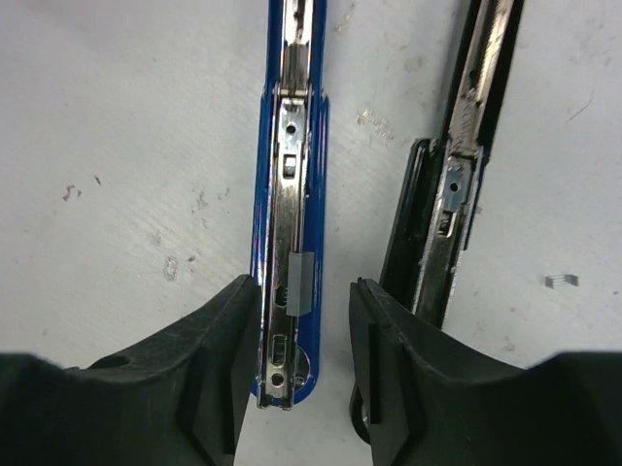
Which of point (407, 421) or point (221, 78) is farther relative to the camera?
point (221, 78)

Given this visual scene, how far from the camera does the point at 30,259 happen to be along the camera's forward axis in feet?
0.690

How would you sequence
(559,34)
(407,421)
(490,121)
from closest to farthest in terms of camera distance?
(407,421) < (490,121) < (559,34)

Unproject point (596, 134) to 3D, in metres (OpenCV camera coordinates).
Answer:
(0.138, -0.048, 0.201)

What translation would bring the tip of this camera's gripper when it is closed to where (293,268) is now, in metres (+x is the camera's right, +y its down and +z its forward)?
(-0.005, -0.003, 0.029)

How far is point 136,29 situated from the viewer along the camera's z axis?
0.655 feet

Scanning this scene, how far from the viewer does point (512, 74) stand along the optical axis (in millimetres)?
199

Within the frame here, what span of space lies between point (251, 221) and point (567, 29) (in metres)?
0.176

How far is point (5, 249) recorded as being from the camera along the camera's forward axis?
21.0 centimetres

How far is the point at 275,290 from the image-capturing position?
0.182 m

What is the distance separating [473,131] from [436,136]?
2.7 cm

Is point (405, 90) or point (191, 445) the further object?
point (405, 90)

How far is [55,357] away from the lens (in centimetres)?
21.5

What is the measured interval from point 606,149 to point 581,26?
5.9cm

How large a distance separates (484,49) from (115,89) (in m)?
0.169

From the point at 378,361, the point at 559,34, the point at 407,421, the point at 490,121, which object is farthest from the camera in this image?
the point at 559,34

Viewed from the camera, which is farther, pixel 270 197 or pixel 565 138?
pixel 565 138

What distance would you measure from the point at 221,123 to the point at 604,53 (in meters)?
0.186

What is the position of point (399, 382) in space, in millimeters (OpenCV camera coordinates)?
(16, 26, 74)

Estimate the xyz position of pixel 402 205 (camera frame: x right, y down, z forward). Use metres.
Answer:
(0.043, -0.013, 0.199)

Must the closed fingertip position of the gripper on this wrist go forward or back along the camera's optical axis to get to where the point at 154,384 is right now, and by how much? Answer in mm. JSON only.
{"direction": "back", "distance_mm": 97}

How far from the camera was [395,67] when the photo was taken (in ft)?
0.655

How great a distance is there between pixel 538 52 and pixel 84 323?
0.260m

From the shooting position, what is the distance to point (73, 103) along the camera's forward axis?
20.3cm

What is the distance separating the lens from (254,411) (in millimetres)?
215

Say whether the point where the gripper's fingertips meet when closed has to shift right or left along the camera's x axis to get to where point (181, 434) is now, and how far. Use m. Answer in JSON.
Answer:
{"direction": "left", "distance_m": 0.017}

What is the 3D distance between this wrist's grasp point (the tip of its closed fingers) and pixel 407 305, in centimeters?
5.7
